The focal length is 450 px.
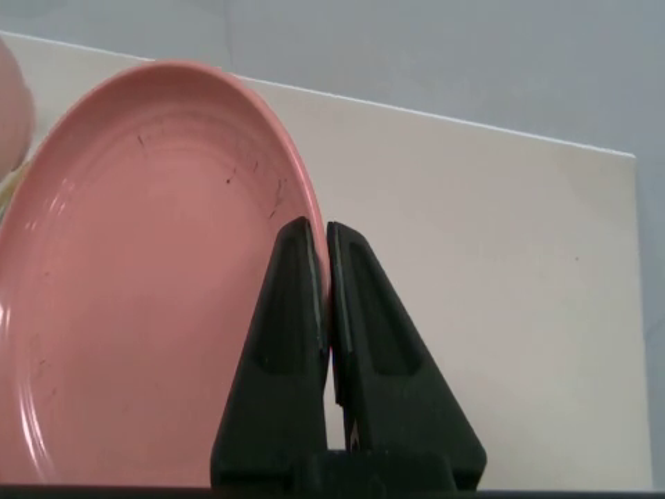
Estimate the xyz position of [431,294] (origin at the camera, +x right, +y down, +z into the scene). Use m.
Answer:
(0.104, 0.048, 0.501)

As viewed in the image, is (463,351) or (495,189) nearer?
(463,351)

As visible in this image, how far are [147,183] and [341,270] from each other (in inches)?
4.24

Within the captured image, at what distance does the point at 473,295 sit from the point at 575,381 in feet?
0.396

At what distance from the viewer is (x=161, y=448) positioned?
0.510 ft

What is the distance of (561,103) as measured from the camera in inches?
24.86

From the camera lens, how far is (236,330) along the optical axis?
152 mm

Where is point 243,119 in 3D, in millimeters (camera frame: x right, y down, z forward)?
(-32, -45, 157)

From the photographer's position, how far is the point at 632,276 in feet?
1.737

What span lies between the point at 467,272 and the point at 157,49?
67.4cm

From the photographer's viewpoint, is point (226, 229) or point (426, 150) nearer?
point (226, 229)

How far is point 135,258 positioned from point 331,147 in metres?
0.515

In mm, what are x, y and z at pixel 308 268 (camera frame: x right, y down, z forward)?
(-6, 5, 113)

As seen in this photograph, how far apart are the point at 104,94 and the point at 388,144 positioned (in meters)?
0.548

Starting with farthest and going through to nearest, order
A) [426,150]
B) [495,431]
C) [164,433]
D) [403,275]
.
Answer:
[426,150], [403,275], [495,431], [164,433]

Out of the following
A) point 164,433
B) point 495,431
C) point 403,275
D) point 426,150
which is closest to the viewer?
point 164,433

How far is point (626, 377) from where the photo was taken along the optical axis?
1.460 feet

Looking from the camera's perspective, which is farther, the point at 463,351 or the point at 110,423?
the point at 463,351

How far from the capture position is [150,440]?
0.158 metres

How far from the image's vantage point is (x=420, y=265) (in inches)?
20.93

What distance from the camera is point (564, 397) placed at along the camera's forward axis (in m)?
0.427

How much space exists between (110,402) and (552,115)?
0.656 m

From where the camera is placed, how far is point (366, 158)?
0.653 meters
